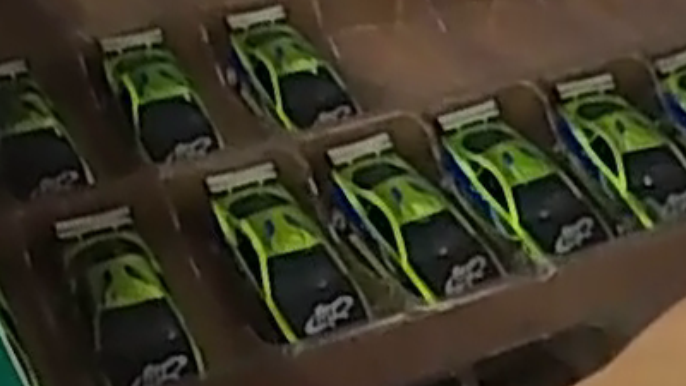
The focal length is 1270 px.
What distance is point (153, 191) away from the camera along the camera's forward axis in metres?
0.673

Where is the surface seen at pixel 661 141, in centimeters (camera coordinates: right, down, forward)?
(18.6, -3.0, 74.5)

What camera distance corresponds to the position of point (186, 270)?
63.6 cm

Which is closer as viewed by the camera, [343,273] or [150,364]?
[150,364]

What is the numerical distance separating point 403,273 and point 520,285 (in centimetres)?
6.3

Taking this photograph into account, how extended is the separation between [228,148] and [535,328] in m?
0.193

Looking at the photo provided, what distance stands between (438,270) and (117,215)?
0.571 feet

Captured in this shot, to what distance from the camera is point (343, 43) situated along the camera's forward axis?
2.669ft

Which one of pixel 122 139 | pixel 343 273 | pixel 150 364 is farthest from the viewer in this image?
pixel 122 139

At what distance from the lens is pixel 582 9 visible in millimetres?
871

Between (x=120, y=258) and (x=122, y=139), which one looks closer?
(x=120, y=258)

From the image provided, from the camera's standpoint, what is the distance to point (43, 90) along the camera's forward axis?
0.753m

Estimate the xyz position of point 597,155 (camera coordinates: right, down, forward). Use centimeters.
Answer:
(15.0, -2.2, 74.9)

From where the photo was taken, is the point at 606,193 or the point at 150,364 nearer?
the point at 150,364

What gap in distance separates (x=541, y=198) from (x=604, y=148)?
0.065m

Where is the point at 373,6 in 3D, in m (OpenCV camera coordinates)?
(0.020, -0.125, 0.857)

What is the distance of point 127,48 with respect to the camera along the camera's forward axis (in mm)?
776

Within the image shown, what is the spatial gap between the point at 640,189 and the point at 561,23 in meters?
0.171

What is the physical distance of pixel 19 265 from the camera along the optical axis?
0.632 m

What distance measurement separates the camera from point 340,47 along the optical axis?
2.668ft

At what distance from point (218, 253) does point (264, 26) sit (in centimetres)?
20.2

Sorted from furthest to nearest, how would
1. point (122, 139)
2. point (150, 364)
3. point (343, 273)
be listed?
point (122, 139) > point (343, 273) > point (150, 364)

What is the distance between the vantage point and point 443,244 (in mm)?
688
